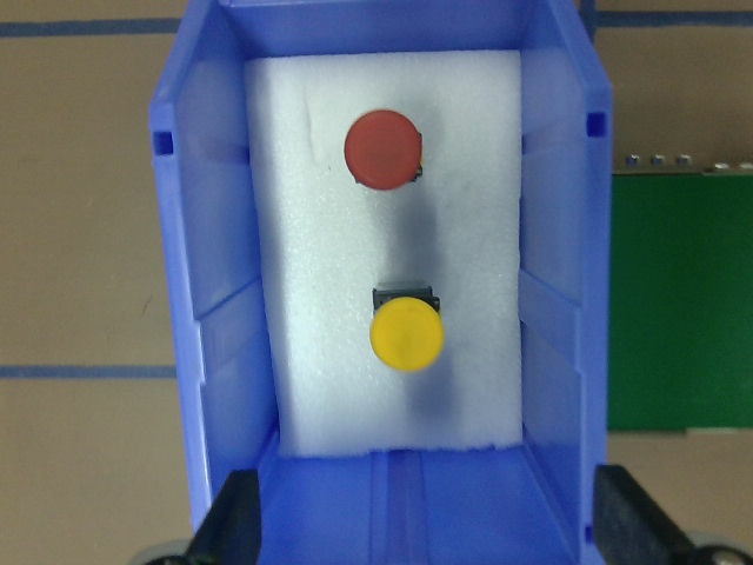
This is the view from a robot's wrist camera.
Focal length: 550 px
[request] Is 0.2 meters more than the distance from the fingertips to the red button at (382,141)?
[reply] Yes
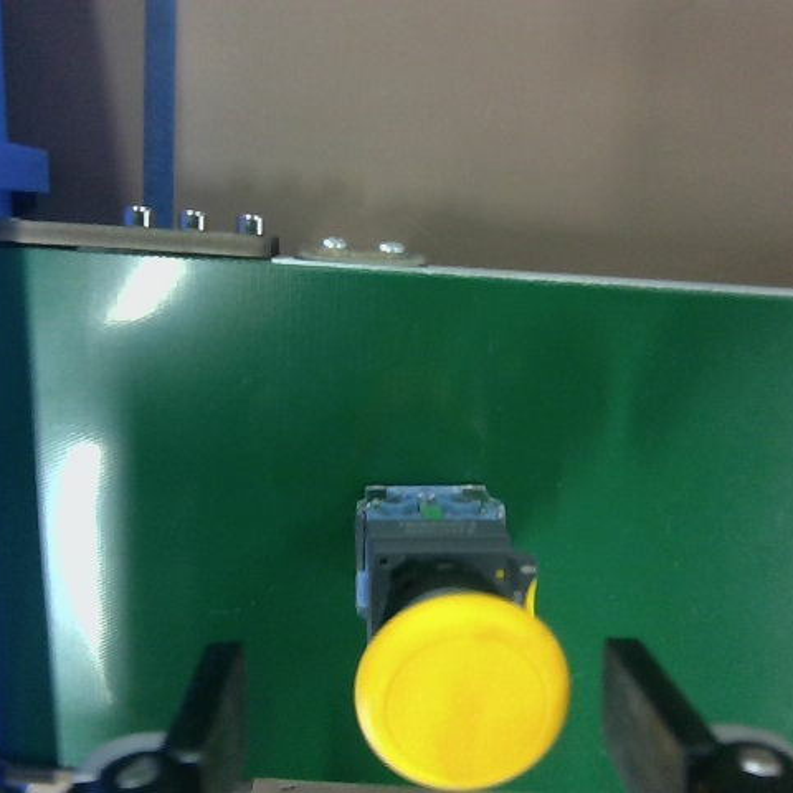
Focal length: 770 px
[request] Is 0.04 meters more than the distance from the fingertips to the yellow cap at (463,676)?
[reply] Yes
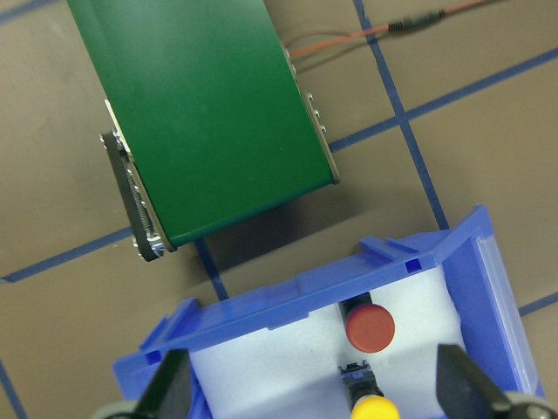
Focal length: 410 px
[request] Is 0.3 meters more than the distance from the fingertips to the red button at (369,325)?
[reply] Yes
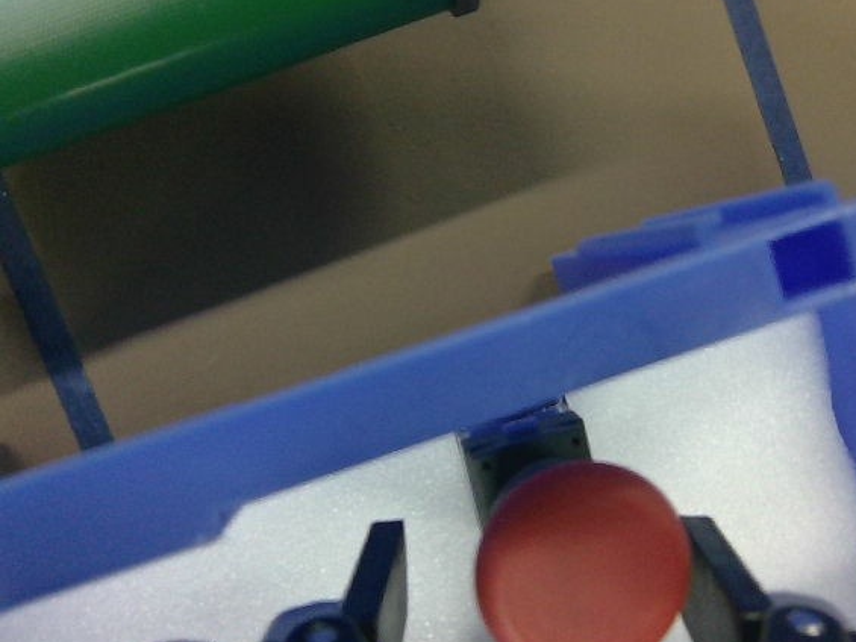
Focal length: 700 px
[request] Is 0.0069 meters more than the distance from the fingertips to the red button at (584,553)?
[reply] No
